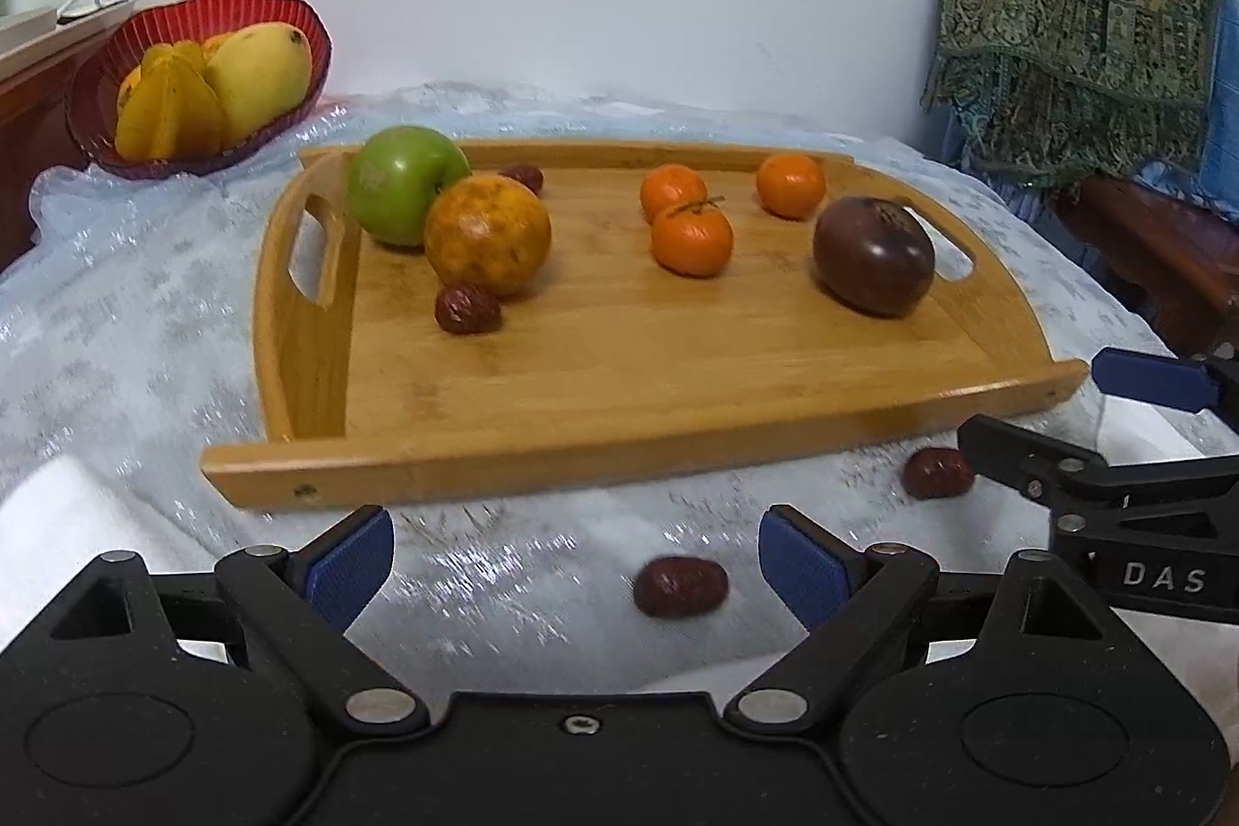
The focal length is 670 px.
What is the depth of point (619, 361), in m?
0.26
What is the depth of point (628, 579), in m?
0.20
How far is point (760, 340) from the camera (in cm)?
28.4
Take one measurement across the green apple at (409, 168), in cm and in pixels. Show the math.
Real size ~ 5.7 cm
Opposite edges: (366, 232), (436, 131)
Size in pixels = sqrt((436 - 366)**2 + (232 - 131)**2) = 123 px
